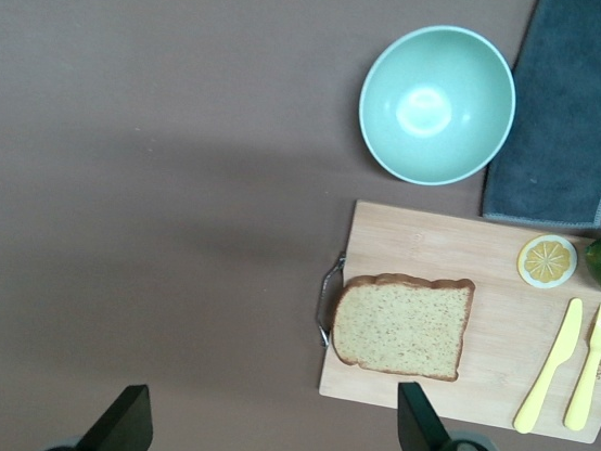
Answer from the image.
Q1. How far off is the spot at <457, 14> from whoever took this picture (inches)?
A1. 15.5 inches.

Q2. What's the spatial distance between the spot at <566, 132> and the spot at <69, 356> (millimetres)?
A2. Estimated: 613 millimetres.

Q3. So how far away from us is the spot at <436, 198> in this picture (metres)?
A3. About 0.438 metres.

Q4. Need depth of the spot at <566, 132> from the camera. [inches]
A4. Maybe 16.1 inches.

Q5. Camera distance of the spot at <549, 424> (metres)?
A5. Maybe 0.480 metres.

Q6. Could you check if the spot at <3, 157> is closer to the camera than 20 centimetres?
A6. nope

